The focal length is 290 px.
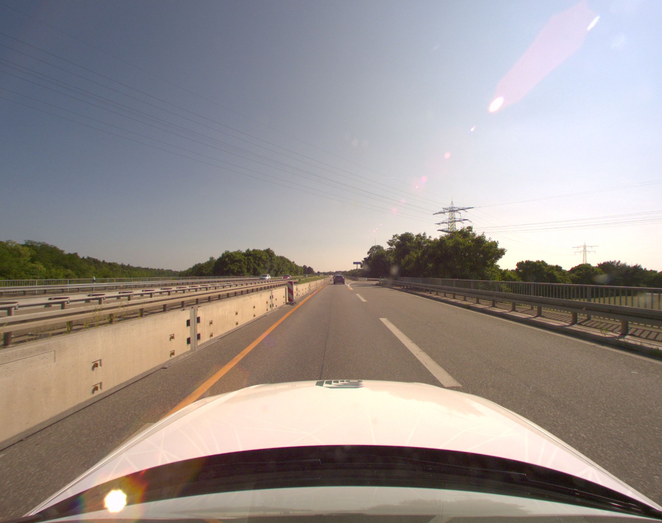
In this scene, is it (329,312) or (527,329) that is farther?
(329,312)

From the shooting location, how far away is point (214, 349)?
5.98 m

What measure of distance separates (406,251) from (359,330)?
3585cm

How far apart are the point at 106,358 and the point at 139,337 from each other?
2.01ft

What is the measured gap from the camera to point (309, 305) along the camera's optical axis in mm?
14058

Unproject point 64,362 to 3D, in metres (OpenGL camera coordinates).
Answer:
(-2.90, -1.08, -3.12)

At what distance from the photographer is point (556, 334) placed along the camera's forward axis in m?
6.68

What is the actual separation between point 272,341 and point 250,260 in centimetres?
7499

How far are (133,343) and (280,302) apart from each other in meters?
9.02

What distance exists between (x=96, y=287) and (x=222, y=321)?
27332mm

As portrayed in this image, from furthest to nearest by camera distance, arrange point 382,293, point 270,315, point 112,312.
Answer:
point 382,293 → point 270,315 → point 112,312

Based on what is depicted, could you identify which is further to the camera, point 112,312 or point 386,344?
point 112,312

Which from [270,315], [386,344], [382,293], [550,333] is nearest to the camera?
[386,344]

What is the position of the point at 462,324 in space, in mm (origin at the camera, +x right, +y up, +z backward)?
(3805, -1810, -8152)

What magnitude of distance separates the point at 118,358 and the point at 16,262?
104259 millimetres

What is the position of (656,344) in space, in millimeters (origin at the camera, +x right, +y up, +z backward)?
(6051, -1534, -5178)

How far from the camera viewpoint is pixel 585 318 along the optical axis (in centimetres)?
835

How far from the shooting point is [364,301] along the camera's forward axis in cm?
1585

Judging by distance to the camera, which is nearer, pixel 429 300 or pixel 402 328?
pixel 402 328

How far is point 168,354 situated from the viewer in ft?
16.0

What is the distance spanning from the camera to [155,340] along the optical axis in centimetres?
459

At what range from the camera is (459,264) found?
26031 millimetres

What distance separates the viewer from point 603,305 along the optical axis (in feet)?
21.1
